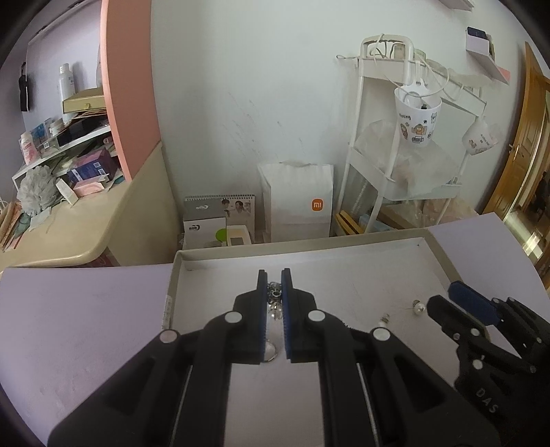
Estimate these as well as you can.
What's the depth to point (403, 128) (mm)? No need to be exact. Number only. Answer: 331
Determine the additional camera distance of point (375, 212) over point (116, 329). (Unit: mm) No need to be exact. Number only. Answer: 389
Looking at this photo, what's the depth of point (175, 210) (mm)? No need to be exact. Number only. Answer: 680
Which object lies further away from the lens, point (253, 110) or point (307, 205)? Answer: point (307, 205)
